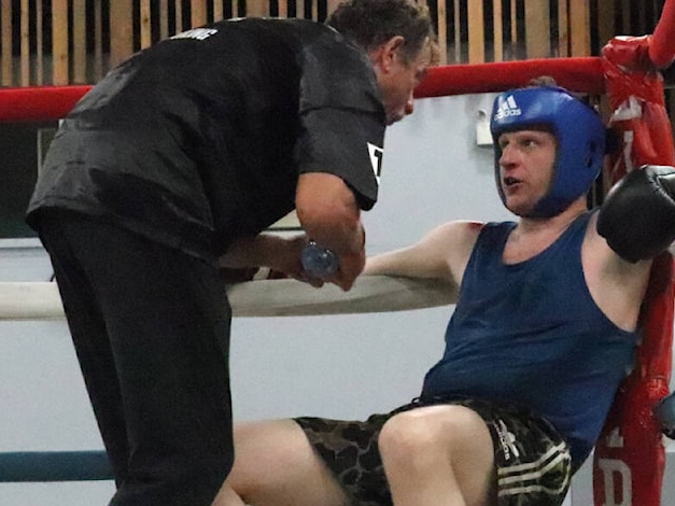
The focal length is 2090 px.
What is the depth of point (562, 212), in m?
4.43
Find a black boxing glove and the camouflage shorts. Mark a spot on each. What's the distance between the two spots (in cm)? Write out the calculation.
Black boxing glove: pixel (645, 211), depth ≈ 398.5 cm
Camouflage shorts: pixel (512, 461), depth ≈ 403.8 cm
Difference across the image ≈ 54.1 cm
Depth difference = 403.8 - 398.5 = 5.3 cm
Distance = √(difference across the image² + depth difference²) = √(54.1² + 5.3²) = 54.4 cm
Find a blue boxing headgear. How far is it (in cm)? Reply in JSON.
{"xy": [567, 137], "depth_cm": 432.5}
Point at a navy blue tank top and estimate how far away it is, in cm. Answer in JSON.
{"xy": [534, 337], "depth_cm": 426.7}
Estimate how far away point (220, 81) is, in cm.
367.7
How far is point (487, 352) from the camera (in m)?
4.31
